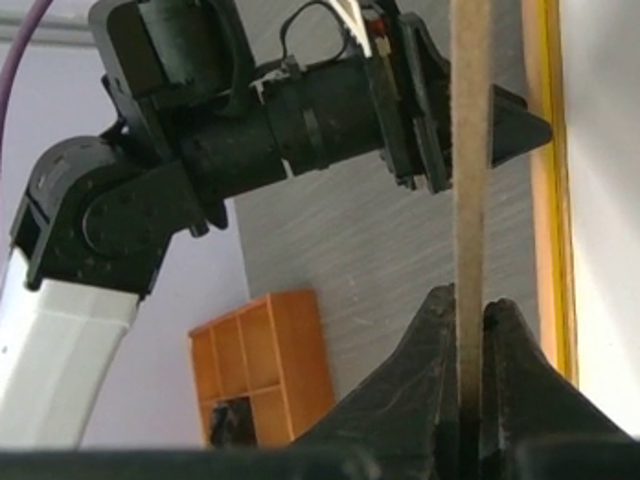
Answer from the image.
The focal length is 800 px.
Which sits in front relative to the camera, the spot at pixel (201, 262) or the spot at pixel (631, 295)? the spot at pixel (631, 295)
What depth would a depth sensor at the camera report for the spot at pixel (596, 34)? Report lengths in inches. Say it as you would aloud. eighteen inches
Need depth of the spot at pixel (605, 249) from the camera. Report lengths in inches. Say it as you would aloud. eighteen inches
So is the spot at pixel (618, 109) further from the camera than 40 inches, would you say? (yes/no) no
